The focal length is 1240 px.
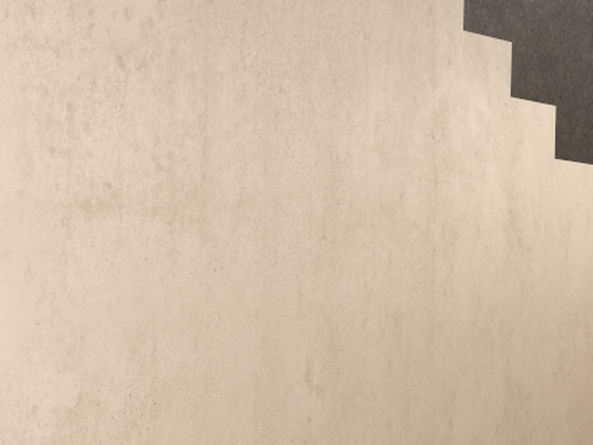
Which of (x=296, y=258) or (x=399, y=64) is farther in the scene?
(x=399, y=64)

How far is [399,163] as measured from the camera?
3.83 m

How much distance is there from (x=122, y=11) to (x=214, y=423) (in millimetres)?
1103

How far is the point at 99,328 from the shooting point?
3036 millimetres

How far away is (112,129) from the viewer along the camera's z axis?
3.09m

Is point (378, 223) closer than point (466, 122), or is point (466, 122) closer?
point (378, 223)

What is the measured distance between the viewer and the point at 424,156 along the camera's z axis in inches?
154

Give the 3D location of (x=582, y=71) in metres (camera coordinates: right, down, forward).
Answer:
(1.29, -0.68, 5.94)

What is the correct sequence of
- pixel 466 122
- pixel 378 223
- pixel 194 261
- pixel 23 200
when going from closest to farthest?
pixel 23 200
pixel 194 261
pixel 378 223
pixel 466 122

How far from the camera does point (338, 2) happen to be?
3668 millimetres

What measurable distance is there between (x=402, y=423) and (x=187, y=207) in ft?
3.45

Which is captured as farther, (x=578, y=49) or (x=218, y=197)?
(x=578, y=49)

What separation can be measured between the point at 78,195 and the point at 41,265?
0.20 meters

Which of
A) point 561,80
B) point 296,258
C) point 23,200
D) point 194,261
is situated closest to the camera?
point 23,200

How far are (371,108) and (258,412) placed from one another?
983 mm

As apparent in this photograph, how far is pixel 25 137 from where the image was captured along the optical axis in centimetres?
290

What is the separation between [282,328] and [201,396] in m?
0.34

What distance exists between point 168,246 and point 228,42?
589 mm

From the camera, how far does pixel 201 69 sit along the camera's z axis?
3.30 metres

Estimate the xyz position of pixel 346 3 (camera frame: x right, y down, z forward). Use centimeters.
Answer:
(14, -64, 369)

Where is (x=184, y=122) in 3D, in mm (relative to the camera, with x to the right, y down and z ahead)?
(-293, -263, 3251)

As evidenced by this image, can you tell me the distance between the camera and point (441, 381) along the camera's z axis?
155 inches

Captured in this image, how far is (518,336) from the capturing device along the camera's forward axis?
4218mm
